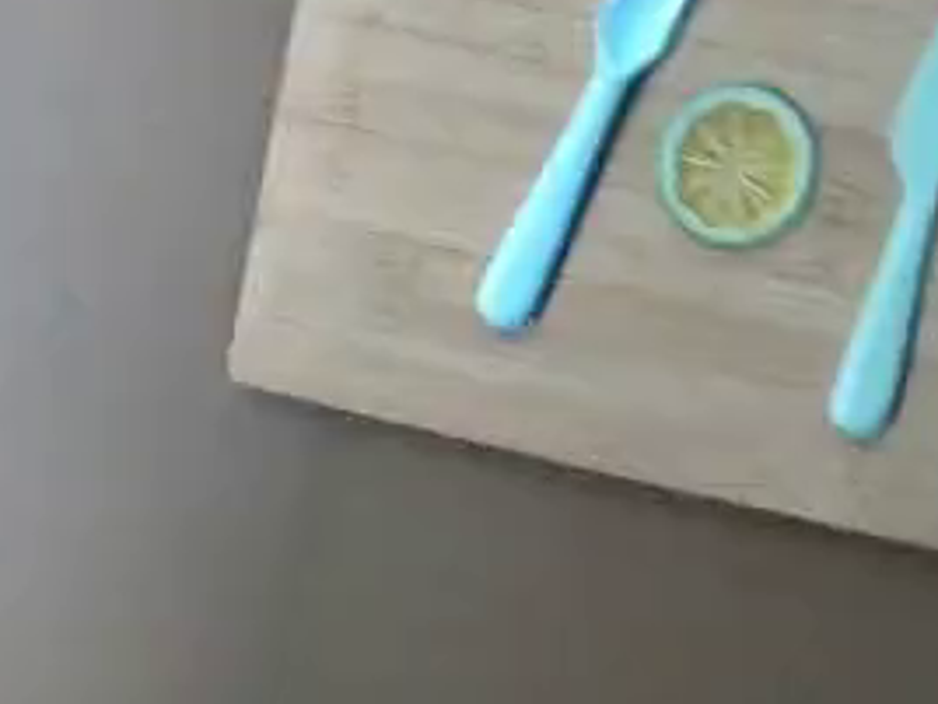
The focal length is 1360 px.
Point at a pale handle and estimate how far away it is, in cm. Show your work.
Position in the image: (533, 243)
Endpoints: (495, 327), (608, 79)
Apparent size = √((608 − 495)² + (327 − 79)²) = 273 px
True size ≈ 10.3 cm
Distance = focal length × true size / apparent size = 1360 × 10.3 / 273 = 51.3 cm
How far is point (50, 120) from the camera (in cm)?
54.5
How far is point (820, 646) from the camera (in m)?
0.555
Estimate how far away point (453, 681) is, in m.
0.576
